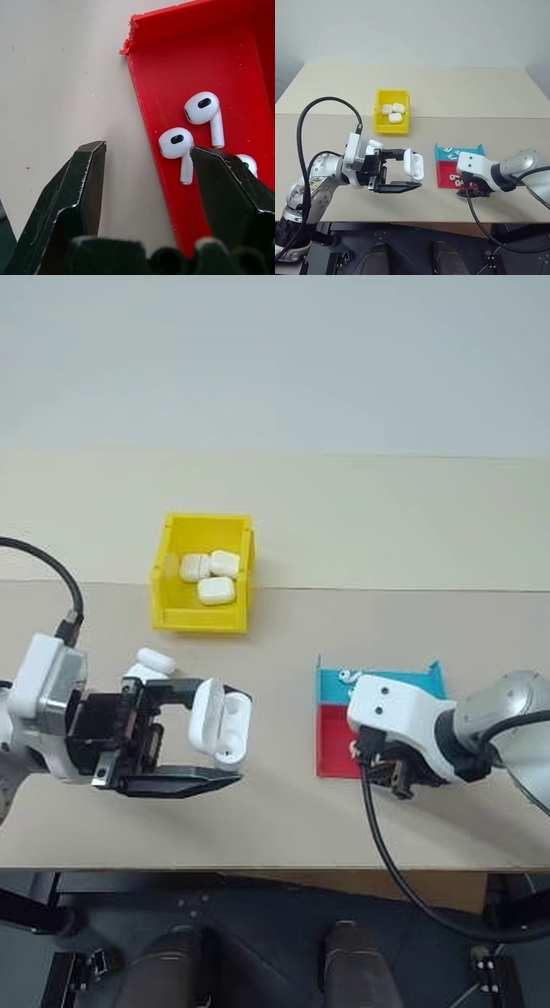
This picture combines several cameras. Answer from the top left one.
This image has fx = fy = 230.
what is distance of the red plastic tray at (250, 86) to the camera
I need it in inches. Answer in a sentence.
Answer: Relative to the camera, the red plastic tray at (250, 86) sits at a depth of 4.8 inches.
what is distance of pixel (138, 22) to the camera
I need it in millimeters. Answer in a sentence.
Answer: From the lens, pixel (138, 22) is about 87 millimeters away.
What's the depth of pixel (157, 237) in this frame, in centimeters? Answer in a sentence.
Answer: The estimated depth of pixel (157, 237) from the camera is 11.8 centimeters.
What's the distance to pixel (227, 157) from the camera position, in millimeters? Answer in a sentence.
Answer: From the lens, pixel (227, 157) is about 77 millimeters away.
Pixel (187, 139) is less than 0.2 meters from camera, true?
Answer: Yes
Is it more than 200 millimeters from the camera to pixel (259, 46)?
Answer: No
